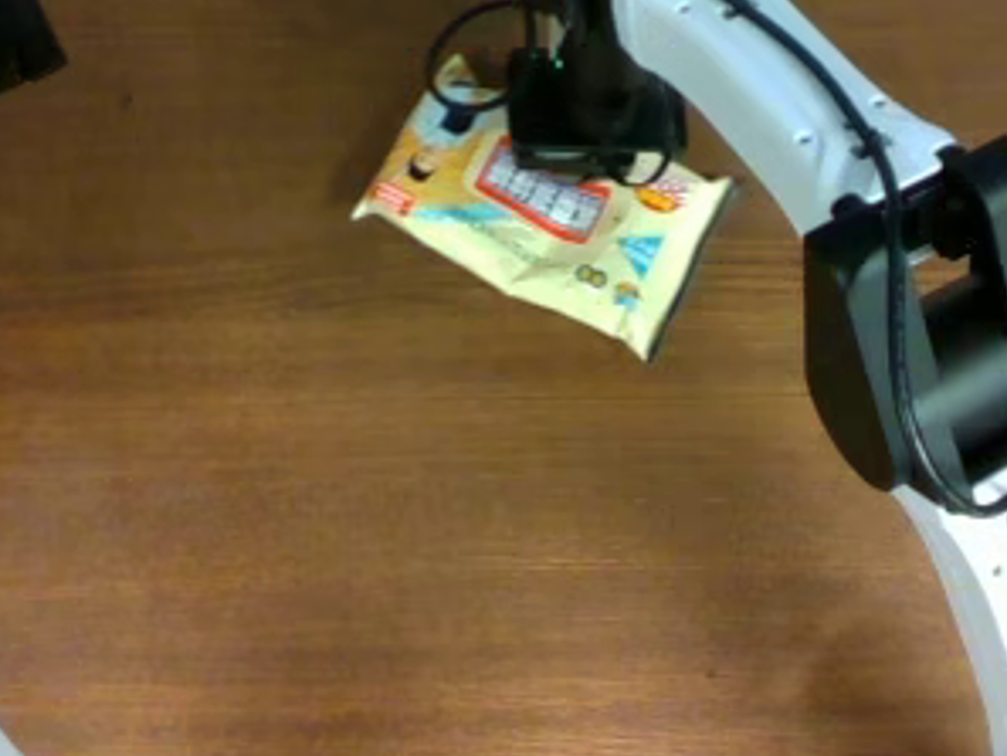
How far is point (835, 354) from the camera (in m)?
0.598
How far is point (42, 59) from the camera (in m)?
0.739
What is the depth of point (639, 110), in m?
0.843
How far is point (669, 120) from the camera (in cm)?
87.6
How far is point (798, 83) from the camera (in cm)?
62.3
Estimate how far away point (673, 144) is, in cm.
87.0
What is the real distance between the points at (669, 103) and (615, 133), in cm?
4.4
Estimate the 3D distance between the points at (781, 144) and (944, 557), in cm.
18.7
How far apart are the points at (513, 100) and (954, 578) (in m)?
0.362
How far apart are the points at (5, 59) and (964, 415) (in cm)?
45.2
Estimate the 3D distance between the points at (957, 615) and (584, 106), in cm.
32.4
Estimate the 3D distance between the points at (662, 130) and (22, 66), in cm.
34.7
